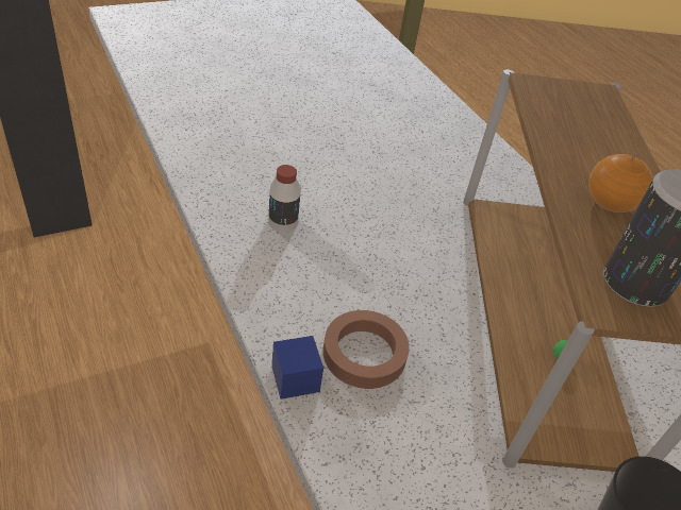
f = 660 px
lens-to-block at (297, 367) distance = 0.788 meters
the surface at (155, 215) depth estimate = 2.318 meters
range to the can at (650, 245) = 0.599 meters
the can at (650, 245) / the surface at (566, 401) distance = 0.315 meters
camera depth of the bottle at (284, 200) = 0.987 meters
